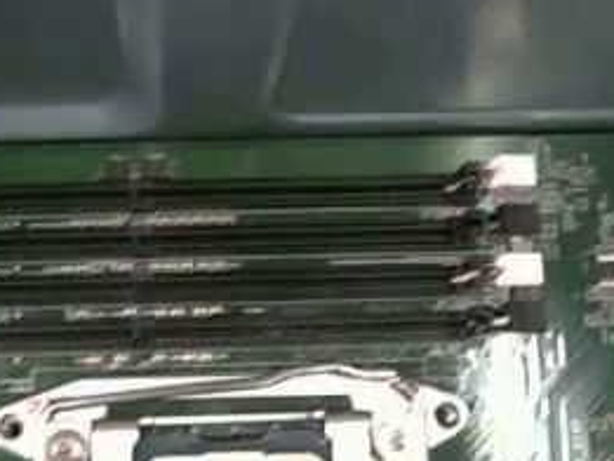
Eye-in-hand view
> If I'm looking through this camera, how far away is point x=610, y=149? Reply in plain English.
It's 0.226 m away.
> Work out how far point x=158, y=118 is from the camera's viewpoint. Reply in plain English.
About 0.203 m from the camera.
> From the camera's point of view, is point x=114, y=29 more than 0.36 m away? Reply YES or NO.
NO
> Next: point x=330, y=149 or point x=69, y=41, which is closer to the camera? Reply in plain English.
Point x=69, y=41.
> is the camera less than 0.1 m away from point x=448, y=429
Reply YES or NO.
NO
